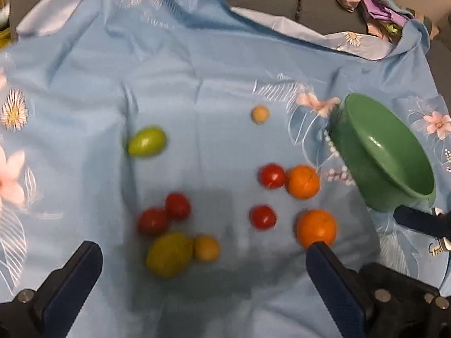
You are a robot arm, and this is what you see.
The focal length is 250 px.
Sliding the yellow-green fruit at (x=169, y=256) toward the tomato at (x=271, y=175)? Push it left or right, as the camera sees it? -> right
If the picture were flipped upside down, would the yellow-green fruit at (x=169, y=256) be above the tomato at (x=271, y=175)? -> yes
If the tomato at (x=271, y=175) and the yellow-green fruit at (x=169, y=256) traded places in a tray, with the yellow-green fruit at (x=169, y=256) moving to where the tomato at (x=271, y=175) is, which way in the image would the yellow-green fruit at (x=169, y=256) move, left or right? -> right
